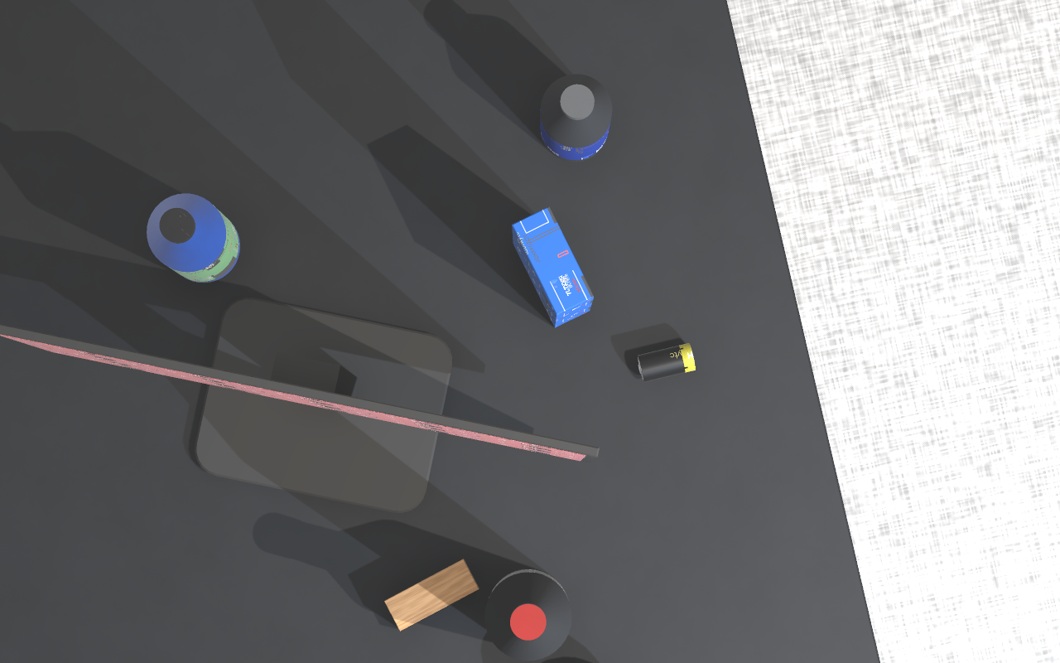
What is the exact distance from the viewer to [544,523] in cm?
275.1

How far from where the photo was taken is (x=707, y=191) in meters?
2.769

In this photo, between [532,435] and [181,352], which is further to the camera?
[181,352]

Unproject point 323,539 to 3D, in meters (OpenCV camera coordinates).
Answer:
(-0.193, 0.194, 2.750)

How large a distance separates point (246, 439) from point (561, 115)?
43.3 centimetres

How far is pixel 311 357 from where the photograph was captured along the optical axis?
2.750 meters

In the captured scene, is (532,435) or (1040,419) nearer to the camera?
(532,435)

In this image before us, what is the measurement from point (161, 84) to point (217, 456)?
355mm

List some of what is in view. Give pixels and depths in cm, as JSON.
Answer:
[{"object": "bottle", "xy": [575, 117], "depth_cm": 258.9}, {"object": "box", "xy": [551, 267], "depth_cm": 257.5}]

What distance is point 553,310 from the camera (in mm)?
2588

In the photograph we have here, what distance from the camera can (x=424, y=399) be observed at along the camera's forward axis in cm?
274.8

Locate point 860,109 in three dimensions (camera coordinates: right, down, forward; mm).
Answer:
(383, -257, 3415)

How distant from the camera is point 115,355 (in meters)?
2.363

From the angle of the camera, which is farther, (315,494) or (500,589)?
(315,494)

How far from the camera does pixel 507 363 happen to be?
2.760 meters

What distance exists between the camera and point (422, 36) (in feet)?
9.114

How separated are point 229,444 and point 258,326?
0.373 feet

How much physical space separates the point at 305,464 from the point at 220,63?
38.7cm
